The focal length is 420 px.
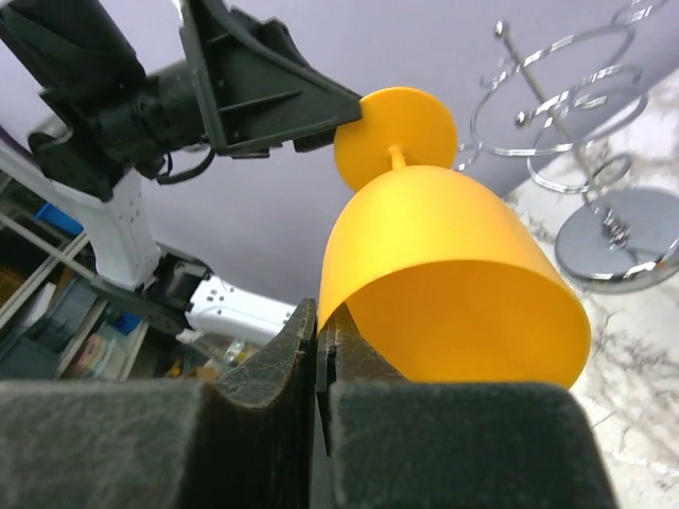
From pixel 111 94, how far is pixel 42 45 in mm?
48

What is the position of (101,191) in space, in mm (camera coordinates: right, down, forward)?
(-207, -56, 357)

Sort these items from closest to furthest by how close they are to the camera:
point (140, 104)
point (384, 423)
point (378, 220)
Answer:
1. point (384, 423)
2. point (378, 220)
3. point (140, 104)

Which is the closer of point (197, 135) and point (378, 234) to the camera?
point (378, 234)

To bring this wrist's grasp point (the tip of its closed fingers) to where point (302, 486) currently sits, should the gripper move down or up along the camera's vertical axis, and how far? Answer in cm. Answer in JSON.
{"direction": "down", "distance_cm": 2.1}

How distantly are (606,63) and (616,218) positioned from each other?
32.1 centimetres

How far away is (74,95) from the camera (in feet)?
0.942

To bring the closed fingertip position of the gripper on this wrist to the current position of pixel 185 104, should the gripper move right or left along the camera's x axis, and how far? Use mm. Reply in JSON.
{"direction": "left", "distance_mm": 98}

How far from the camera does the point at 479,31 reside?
1.992 ft

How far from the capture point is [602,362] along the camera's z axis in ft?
1.398

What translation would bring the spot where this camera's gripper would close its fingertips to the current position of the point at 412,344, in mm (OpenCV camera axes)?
(37, 19, 28)

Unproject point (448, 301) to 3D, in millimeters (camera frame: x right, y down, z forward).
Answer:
(47, 20, 184)

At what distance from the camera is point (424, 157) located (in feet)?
0.816

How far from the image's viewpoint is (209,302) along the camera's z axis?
525 mm

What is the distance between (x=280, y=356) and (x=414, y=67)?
0.628m

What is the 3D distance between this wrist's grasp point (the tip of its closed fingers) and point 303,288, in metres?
0.675

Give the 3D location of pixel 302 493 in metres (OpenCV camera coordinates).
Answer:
(-0.007, 0.043, 0.075)

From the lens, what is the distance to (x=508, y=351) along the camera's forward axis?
166 millimetres

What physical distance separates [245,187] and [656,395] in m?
0.604

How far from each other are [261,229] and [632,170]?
1.867 ft

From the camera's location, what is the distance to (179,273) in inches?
21.46

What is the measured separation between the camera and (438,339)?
177 millimetres

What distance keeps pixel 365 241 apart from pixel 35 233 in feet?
8.296

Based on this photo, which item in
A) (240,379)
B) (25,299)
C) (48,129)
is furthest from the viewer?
(25,299)

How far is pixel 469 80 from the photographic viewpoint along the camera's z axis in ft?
2.103

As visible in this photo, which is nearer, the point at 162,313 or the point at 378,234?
the point at 378,234

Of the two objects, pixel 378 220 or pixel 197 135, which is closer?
pixel 378 220
